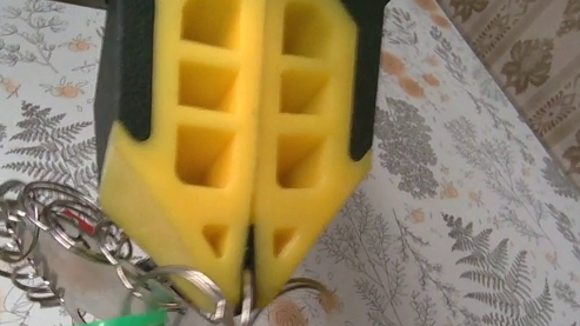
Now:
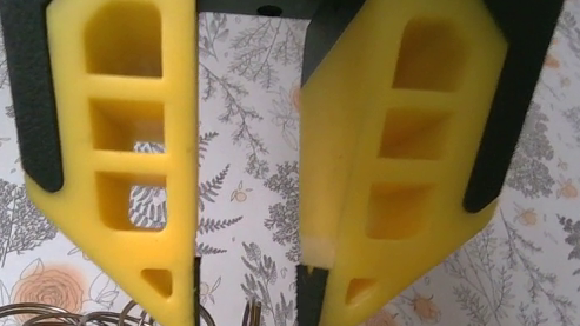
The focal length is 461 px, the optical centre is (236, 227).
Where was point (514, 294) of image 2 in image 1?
[407, 284]
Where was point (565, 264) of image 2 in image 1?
[449, 255]
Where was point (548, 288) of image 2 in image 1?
[436, 277]
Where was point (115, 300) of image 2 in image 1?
[31, 310]
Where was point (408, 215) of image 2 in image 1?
moved
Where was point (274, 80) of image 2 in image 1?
hidden
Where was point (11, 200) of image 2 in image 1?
out of view
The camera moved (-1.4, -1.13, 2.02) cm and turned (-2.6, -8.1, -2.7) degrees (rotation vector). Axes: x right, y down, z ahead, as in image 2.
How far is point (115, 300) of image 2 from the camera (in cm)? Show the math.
In image 1: (31, 310)
Lens distortion: small
Without the rotation = (31, 310) rotated by (2.6, 8.1, 2.7) degrees = (103, 277)
Disparity in y = 277 - 300 = -23 px
Pixels from centre = 277 - 227 = 50 px
Depth = (focal length × move down - pixels from centre × move ahead) / disparity = (461 × (-1.13) - 50 × 2.02) / (-23) = (-520.93 - 101) / (-23) = -621.93 / (-23) = 27.0 cm
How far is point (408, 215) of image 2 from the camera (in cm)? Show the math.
In image 1: it moved, so can't triangulate
Depth by eye ≈ 8.0 cm
